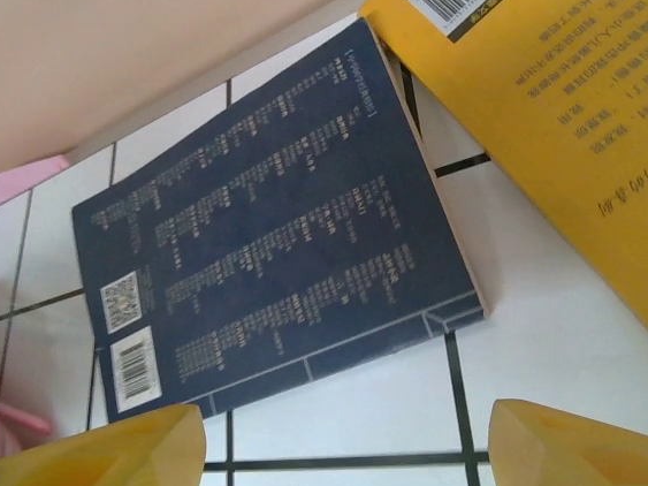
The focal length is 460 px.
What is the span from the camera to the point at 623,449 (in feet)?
0.221

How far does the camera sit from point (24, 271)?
322mm

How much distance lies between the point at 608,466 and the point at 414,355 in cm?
9.1

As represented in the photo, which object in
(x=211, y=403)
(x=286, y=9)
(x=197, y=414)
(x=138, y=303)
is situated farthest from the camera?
(x=286, y=9)

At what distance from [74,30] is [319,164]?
0.191 metres

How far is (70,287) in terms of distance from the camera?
11.20 inches

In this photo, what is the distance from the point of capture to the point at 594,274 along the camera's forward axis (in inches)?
5.32

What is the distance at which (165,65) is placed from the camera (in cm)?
29.7

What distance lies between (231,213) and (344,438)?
0.341ft

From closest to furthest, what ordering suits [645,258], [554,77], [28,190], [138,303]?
1. [645,258]
2. [554,77]
3. [138,303]
4. [28,190]

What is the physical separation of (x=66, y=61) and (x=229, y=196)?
0.175m

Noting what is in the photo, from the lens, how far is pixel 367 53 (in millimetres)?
184

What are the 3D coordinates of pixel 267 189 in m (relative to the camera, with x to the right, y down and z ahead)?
(-0.024, -0.022, 0.194)

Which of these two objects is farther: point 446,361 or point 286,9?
point 286,9

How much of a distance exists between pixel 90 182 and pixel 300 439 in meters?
0.231

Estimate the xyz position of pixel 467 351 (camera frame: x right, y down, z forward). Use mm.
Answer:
(48, 36, 149)

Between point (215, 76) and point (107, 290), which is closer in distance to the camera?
point (107, 290)

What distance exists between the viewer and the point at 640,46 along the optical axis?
0.134m

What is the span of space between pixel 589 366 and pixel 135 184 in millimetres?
218

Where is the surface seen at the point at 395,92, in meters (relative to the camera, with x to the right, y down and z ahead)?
(0.027, -0.057, 0.173)

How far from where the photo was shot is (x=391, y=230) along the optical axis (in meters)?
0.161

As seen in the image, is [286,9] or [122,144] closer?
[286,9]

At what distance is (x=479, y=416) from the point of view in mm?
141
